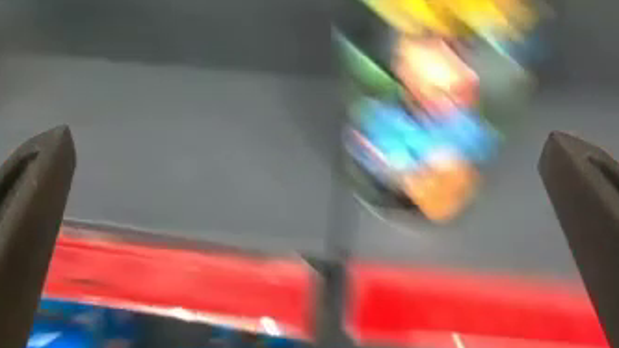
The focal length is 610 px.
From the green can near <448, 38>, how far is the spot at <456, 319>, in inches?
approximately 5.9 in
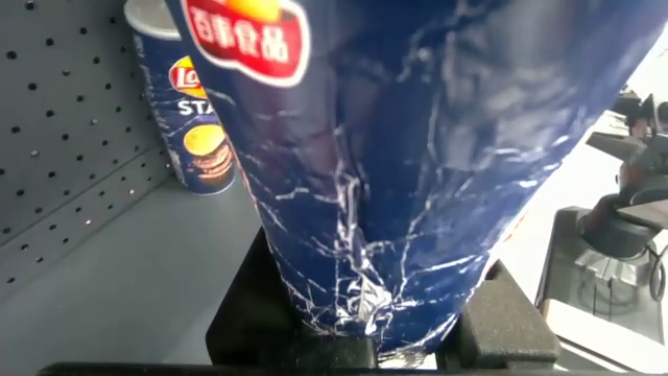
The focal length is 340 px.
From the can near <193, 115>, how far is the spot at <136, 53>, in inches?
approximately 2.7 in
